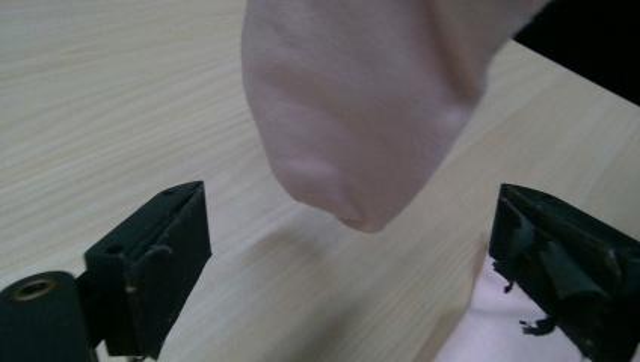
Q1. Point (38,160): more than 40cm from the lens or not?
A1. no

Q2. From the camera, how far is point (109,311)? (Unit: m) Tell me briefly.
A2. The distance from the camera to point (109,311) is 0.063m.

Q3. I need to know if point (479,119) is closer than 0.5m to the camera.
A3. yes

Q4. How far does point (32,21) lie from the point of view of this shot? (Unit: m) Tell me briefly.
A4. In this image, the depth of point (32,21) is roughly 0.264m.

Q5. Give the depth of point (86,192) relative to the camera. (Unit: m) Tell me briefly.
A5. Point (86,192) is at a depth of 0.175m.

